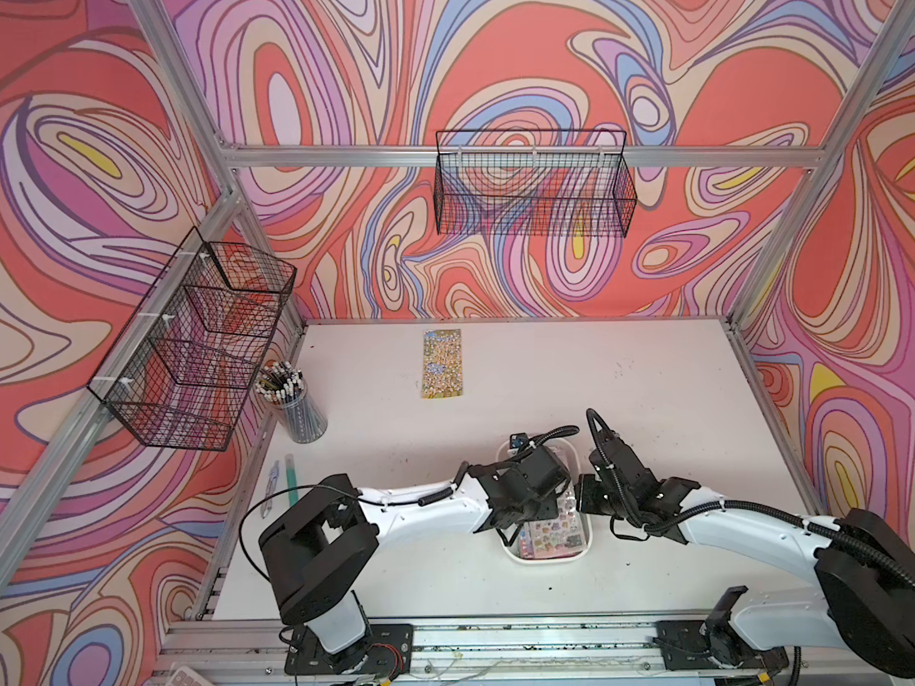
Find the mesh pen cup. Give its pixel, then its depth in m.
(309, 424), 0.966 m
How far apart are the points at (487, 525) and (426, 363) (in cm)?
60.2
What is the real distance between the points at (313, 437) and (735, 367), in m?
1.012
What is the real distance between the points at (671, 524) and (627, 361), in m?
0.586
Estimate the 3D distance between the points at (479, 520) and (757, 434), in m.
0.746
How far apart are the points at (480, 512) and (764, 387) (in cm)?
91.1
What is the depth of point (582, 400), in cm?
107.3
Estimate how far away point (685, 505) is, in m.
0.604
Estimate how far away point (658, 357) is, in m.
1.149
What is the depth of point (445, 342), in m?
1.177
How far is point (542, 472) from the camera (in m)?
0.653
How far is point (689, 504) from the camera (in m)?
0.604
